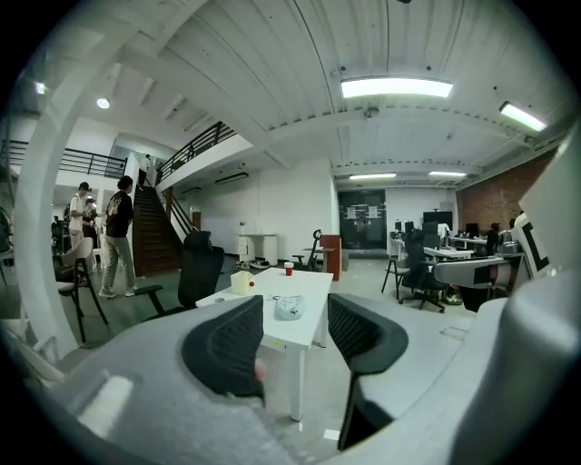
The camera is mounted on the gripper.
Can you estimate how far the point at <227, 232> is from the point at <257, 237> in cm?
Just about 122cm.
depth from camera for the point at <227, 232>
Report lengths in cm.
Around 401cm.
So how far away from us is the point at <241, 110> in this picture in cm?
Estimated at 153cm.
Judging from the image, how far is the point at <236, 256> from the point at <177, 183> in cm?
That's roughly 304cm.
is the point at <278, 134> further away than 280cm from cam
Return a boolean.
False
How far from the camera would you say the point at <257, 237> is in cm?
About 349cm from the camera.
